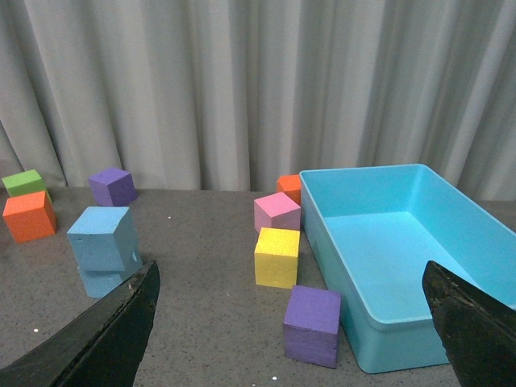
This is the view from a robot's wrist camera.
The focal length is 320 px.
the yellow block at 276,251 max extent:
82 millimeters.
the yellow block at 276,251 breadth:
57 millimeters.
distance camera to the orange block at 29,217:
544 millimeters.
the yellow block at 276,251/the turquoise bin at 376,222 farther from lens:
The turquoise bin.
